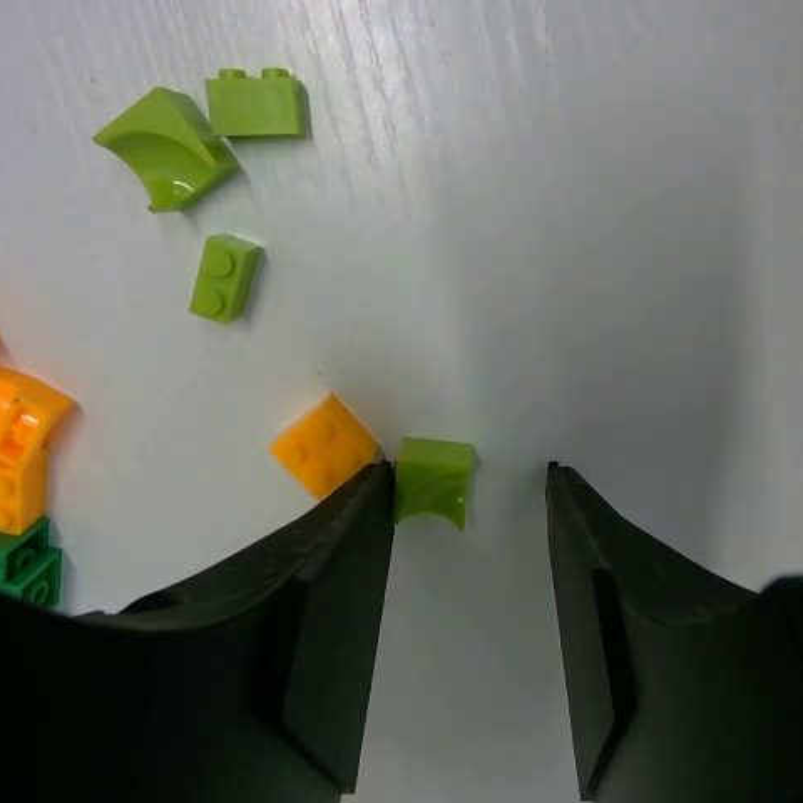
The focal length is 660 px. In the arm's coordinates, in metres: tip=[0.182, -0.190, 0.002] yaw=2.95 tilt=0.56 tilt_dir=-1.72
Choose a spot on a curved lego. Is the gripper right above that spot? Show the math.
Curved lego: at (7, 410)
Spot straight below the gripper: (468, 483)
Gap right in the image ≈ -0.095 m
Gap up in the image ≈ 0.020 m
Image right, in the arm's axes = (cos(yaw), sin(yaw)) = (cos(2.95), sin(2.95)) = (-0.982, 0.190)
Image up, in the arm's axes = (-sin(yaw), cos(yaw)) = (-0.190, -0.982)
Move = gap right × image right + gap up × image up = -0.095 × (-0.982, 0.190) + 0.020 × (-0.190, -0.982) = (0.089, -0.038) m
New position = tip + move = (0.182, -0.190) + (0.089, -0.038) = (0.271, -0.228) m
Length of the move = √(0.089² + (-0.038)²) = 0.097 m
Lined up (within 0.02 m)? 0.097 ≥ 0.02, so no
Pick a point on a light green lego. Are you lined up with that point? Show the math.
Light green lego: at (163, 138)
Spot straight below the gripper: (468, 483)
Gap right in the image ≈ -0.054 m
Gap up in the image ≈ 0.073 m
Image right, in the arm's axes = (cos(yaw), sin(yaw)) = (cos(2.95), sin(2.95)) = (-0.982, 0.190)
Image up, in the arm's axes = (-sin(yaw), cos(yaw)) = (-0.190, -0.982)
Move = gap right × image right + gap up × image up = -0.054 × (-0.982, 0.190) + 0.073 × (-0.190, -0.982) = (0.039, -0.082) m
New position = tip + move = (0.182, -0.190) + (0.039, -0.082) = (0.221, -0.272) m
Length of the move = √(0.039² + (-0.082)²) = 0.091 m
Lined up (within 0.02 m)? 0.091 ≥ 0.02, so no
